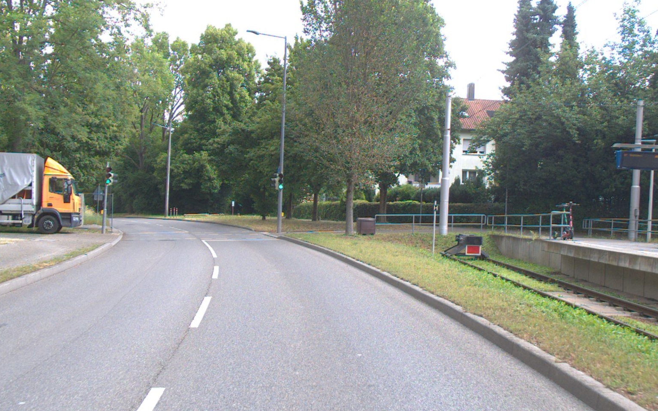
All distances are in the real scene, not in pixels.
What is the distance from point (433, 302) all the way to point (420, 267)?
431cm

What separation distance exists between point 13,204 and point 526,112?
28029mm

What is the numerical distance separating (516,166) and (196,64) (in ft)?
159

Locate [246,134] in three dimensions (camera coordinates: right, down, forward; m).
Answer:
(-5.57, -4.61, 46.68)

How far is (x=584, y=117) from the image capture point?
3615cm

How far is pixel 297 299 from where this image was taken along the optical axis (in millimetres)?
11666

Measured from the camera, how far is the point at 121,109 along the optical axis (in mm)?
36800

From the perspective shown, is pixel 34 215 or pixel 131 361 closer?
pixel 131 361

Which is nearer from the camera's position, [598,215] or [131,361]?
[131,361]

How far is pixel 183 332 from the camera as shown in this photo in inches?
335

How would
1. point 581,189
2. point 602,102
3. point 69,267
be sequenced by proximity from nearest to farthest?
point 69,267, point 602,102, point 581,189

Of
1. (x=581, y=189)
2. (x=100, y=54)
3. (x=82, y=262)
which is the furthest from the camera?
(x=581, y=189)

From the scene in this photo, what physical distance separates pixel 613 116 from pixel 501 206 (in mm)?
8480

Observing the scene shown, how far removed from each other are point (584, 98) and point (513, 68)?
367 inches

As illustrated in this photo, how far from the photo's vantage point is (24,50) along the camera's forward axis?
32.4 meters

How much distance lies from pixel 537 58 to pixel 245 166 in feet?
66.4

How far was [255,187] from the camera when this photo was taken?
50520 mm

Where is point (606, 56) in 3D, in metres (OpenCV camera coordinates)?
(16.42, -8.42, 40.67)

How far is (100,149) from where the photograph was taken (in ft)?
154

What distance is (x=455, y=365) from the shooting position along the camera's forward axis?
22.3ft

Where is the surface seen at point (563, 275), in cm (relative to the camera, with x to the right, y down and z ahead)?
(772, 219, 2260)

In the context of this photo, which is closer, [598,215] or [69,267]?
[69,267]

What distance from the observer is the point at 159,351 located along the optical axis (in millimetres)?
7428
